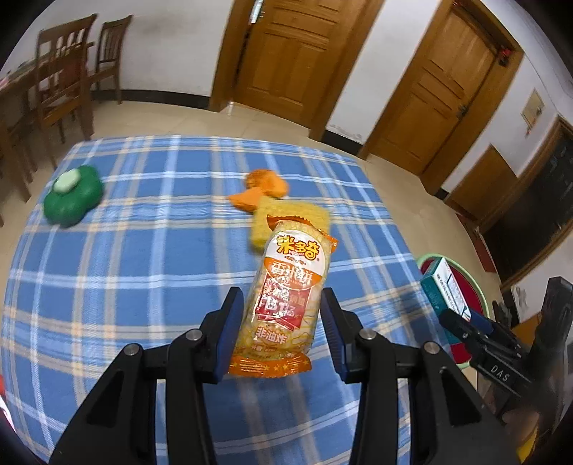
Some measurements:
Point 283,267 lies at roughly 119 millimetres from the camera.
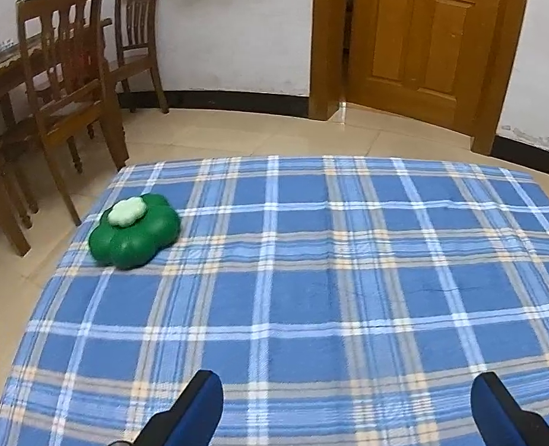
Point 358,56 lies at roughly 1953 millimetres from the camera.
